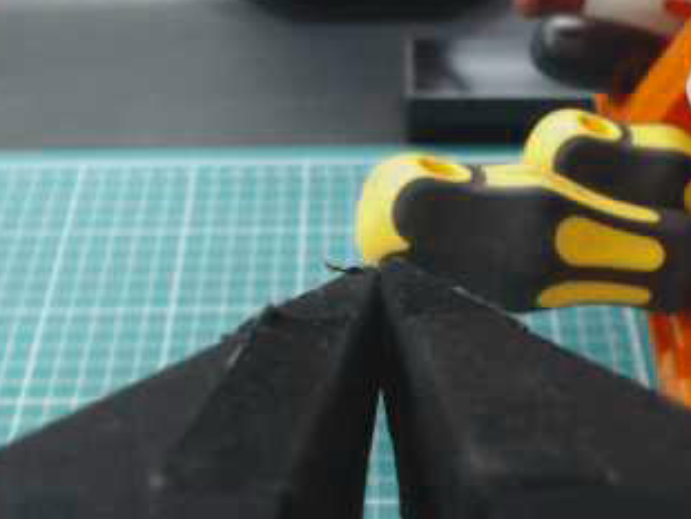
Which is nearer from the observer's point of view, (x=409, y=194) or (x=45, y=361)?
(x=409, y=194)

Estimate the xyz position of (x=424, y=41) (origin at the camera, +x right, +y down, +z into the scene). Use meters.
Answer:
(0.035, -0.097, 0.644)

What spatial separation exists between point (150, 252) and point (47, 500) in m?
0.484

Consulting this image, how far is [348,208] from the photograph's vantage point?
0.575 meters

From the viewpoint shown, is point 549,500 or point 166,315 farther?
point 166,315

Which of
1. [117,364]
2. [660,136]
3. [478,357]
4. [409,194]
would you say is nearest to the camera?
[478,357]

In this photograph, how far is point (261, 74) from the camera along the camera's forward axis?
65.1 cm

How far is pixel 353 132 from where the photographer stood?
0.617m

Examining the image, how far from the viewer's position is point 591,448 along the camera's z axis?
84mm

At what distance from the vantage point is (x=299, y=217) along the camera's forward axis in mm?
573

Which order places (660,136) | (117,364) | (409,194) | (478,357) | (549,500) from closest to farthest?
1. (549,500)
2. (478,357)
3. (409,194)
4. (660,136)
5. (117,364)

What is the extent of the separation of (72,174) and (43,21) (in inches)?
4.94

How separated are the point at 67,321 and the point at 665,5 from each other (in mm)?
252

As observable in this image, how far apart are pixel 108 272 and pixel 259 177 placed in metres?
0.080

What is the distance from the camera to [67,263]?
1.820 ft

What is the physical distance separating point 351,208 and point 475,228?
291mm

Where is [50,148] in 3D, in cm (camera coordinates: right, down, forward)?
(-12.5, -4.7, 61.4)

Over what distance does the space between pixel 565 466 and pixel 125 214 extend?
0.506m

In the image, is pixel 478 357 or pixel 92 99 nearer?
pixel 478 357

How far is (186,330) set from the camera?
52.5 cm

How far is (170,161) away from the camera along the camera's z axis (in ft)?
1.974

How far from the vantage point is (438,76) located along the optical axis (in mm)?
622

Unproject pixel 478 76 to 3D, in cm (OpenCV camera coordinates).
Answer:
(5.7, -7.8, 62.1)
